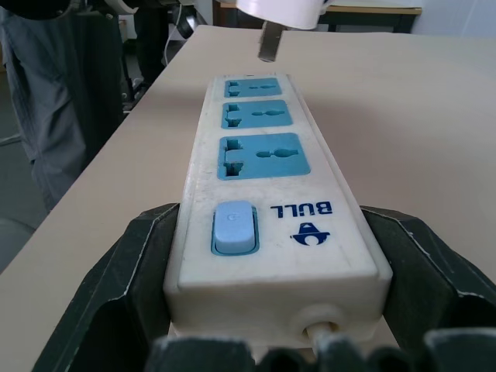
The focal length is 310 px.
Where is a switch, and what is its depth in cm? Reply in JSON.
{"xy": [235, 238], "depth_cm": 7.6}
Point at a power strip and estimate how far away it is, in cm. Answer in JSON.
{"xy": [276, 255], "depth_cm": 7.6}
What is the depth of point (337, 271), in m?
0.070
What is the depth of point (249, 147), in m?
0.124
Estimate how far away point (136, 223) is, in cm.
7.5
